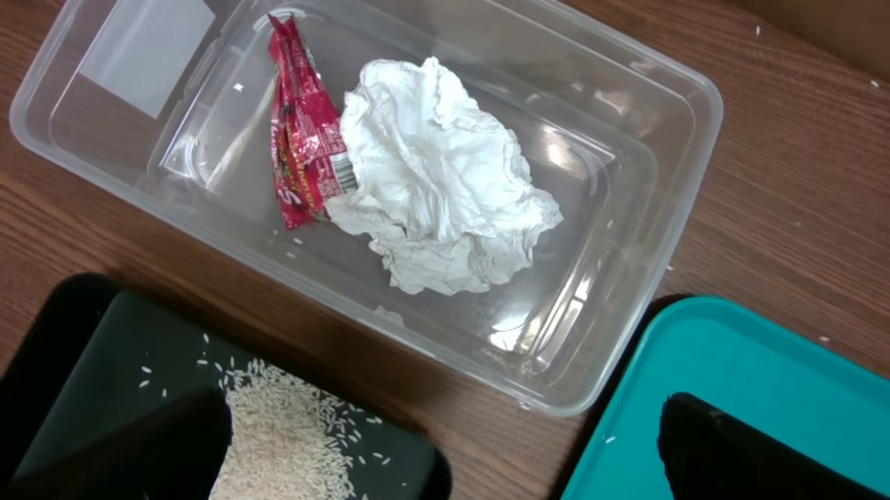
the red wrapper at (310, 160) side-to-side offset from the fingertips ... Left by 3.5 inches
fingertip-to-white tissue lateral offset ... Right by 0.1 inches
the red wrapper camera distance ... 11.7 inches
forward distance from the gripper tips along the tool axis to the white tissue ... 7.9 inches
